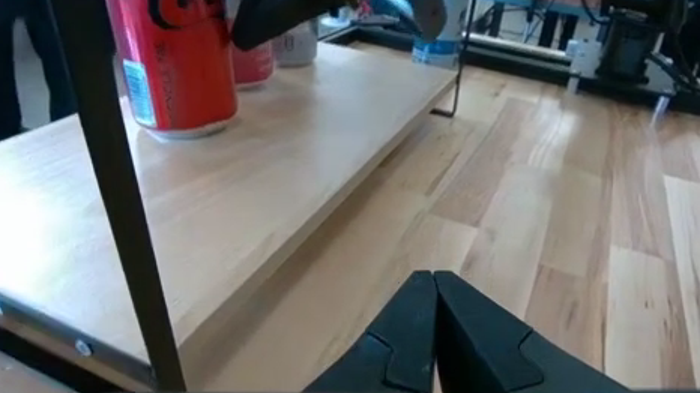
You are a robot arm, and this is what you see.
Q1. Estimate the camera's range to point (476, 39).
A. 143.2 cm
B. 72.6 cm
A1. B. 72.6 cm

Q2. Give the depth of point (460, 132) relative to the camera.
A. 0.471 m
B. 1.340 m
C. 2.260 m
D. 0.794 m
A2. A. 0.471 m

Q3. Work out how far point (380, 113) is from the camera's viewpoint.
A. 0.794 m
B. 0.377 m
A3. B. 0.377 m

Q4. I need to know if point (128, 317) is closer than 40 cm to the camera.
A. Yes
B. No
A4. A. Yes

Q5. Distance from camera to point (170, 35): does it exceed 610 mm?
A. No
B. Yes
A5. A. No

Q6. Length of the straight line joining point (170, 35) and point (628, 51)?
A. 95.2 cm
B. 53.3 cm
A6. B. 53.3 cm

